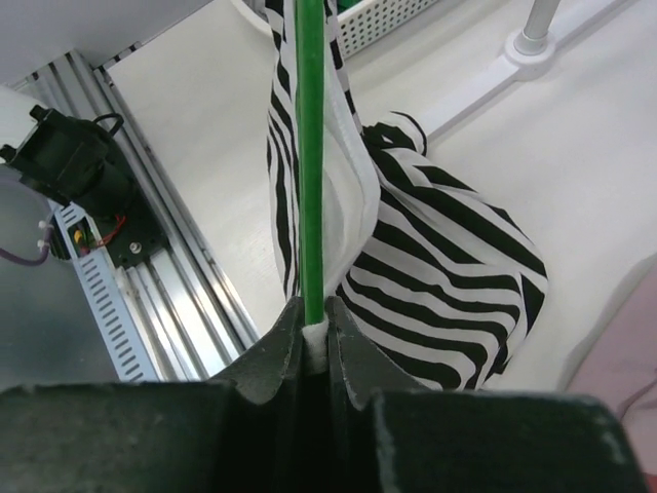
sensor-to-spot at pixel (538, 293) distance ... 37.8 centimeters.
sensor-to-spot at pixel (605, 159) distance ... 42.8 centimeters.
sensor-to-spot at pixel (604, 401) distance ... 33.2 centimeters.
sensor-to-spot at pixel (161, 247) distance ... 48.2 centimeters.
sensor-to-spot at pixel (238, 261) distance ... 46.3 centimeters.
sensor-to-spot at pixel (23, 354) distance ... 46.9 centimeters.
